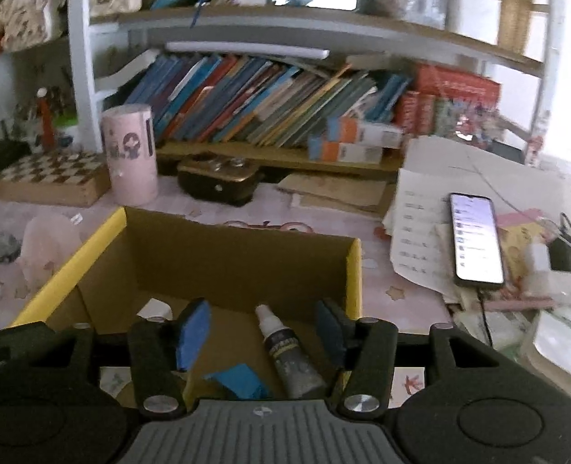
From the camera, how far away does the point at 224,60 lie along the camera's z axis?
60.5 cm

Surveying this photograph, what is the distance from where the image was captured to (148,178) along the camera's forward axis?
1.732ft

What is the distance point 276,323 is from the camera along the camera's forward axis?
0.326 m

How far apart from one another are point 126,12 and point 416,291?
0.666m

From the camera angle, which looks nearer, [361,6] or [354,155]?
[361,6]

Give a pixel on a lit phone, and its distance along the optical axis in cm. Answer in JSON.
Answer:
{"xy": [476, 240], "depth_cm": 41.9}

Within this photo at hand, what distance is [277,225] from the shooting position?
0.514 meters

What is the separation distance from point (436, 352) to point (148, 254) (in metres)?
0.324

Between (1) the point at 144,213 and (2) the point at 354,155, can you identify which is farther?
(2) the point at 354,155

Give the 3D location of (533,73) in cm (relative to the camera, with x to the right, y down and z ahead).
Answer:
(52.9, -32.3, 52.0)

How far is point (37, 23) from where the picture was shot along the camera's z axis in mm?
453

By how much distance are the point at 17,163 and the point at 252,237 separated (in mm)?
632

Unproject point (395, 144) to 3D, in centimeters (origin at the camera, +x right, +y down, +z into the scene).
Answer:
(21.7, -17.0, 63.2)

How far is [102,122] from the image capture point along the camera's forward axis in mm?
466

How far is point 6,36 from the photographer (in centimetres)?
44.9

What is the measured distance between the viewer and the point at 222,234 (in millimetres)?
313

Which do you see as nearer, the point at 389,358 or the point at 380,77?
the point at 389,358

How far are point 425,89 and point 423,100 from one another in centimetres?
2.5

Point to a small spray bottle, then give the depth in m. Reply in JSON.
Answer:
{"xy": [287, 354], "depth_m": 0.290}
